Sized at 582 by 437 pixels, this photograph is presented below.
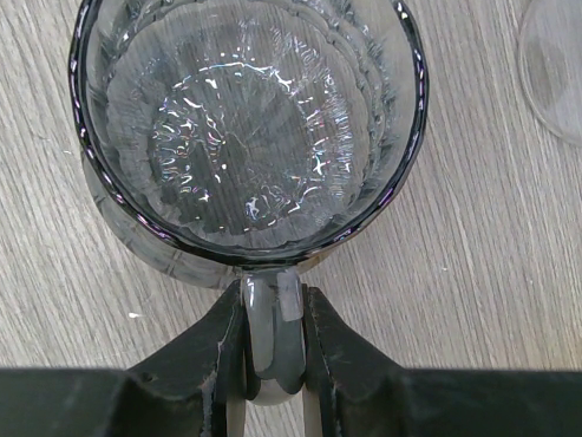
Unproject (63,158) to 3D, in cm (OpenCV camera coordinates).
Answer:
(-8.8, -2.3, 17.8)

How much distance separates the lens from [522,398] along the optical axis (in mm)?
33

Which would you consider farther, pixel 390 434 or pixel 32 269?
pixel 32 269

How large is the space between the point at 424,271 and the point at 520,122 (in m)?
0.085

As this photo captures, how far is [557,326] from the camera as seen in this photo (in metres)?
0.235

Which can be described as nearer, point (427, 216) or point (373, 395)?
point (373, 395)

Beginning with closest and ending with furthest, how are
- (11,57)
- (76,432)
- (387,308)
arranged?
(76,432)
(11,57)
(387,308)

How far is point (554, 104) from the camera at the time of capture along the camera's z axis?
22.6cm

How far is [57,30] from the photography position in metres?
0.176

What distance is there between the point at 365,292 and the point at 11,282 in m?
0.148

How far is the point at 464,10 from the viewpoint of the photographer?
0.699 feet

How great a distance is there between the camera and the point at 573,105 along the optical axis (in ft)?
0.749

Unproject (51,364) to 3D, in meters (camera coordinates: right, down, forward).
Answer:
(-0.097, 0.059, 0.182)

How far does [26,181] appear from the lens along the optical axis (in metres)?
0.176

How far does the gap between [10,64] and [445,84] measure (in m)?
0.180

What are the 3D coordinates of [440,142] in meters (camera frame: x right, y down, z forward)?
(0.069, -0.035, 0.214)

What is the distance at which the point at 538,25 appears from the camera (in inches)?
8.73

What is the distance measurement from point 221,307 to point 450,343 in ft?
0.479

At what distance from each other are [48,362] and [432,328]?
6.68 inches

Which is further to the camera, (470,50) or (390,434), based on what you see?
(470,50)

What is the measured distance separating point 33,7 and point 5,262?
97mm

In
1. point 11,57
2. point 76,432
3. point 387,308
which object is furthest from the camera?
point 387,308

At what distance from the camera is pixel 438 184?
0.215m
